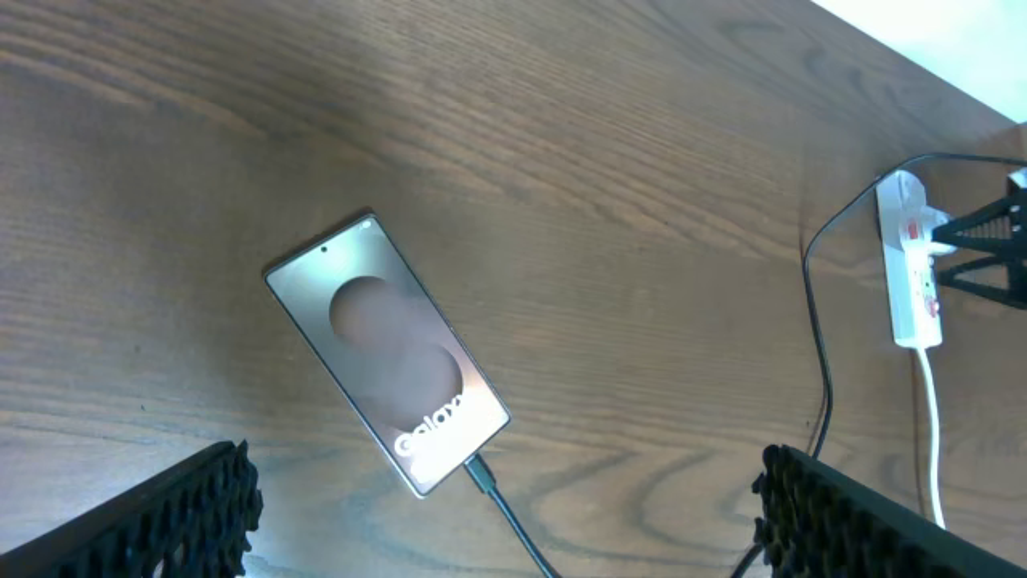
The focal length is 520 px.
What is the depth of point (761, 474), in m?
0.456
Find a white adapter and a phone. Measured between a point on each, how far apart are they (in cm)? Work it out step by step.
White adapter: pixel (907, 217), depth ≈ 58.7 cm
Phone: pixel (347, 289), depth ≈ 31.9 cm
Gap across the image ≈ 55.3 cm
Depth gap = 58.7 - 31.9 = 26.8 cm
Distance = √(gap across the image² + depth gap²) = √(55.3² + 26.8²) = 61.5 cm
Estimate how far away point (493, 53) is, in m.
0.402
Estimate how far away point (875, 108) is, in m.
0.658
